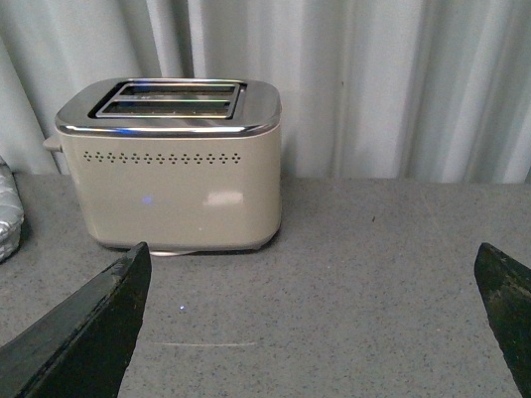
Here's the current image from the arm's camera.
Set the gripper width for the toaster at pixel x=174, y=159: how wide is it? about 24 cm
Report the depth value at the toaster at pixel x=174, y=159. about 42 cm
